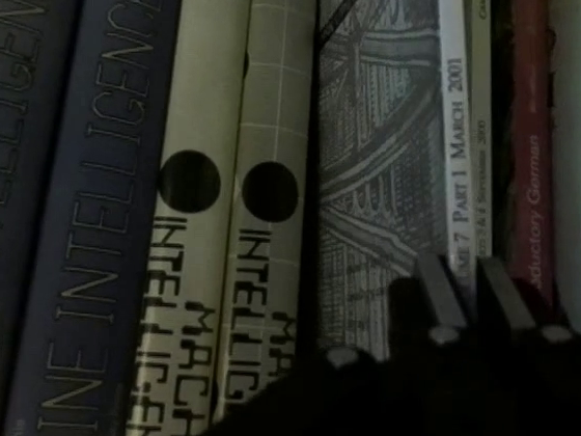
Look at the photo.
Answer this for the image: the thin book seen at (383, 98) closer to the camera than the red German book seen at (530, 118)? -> yes
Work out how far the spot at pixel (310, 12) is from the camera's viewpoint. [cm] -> 29.0 cm
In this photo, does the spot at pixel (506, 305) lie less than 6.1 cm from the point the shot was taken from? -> no
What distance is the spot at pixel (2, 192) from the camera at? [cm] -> 23.7 cm
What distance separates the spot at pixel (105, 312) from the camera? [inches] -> 9.6 in
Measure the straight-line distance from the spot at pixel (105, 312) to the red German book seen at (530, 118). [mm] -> 165 mm
